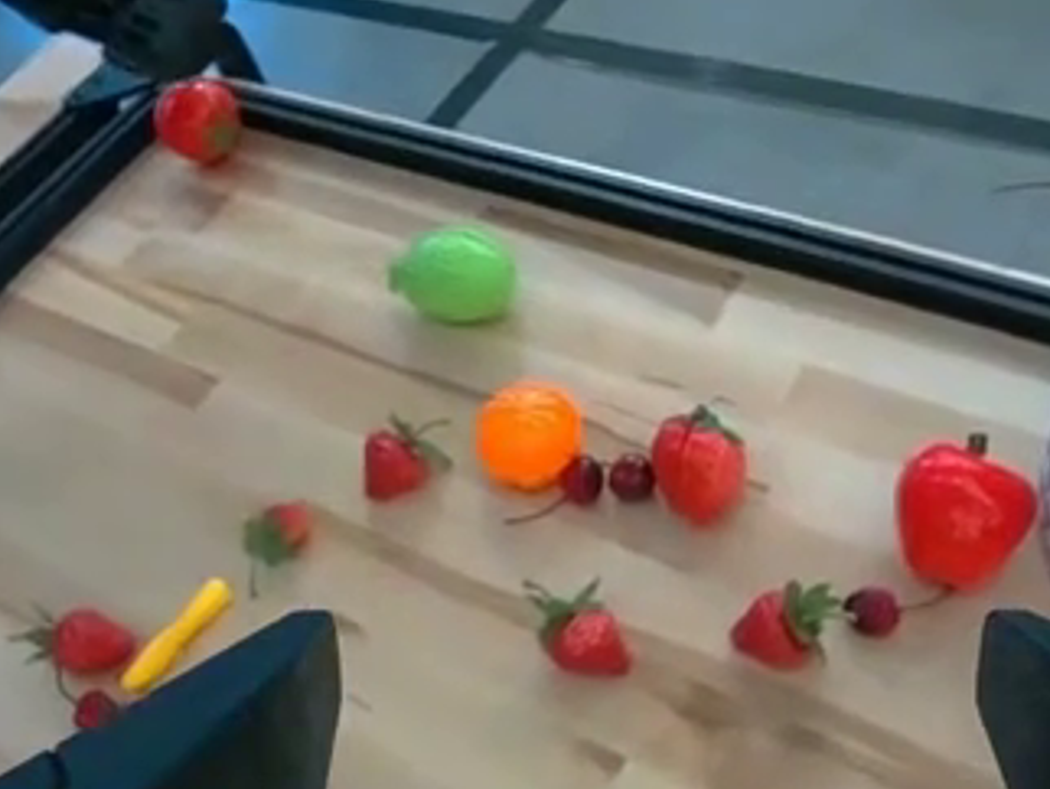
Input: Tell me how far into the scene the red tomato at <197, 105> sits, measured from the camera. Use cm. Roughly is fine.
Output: 70 cm
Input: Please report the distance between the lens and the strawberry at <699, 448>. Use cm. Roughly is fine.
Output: 48 cm
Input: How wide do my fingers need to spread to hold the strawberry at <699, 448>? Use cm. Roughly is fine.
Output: 5 cm
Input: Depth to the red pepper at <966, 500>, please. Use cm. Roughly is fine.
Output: 43 cm
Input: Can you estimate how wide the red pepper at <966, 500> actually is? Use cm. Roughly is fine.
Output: 6 cm
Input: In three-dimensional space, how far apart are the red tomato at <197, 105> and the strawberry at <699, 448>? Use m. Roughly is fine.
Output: 0.45 m
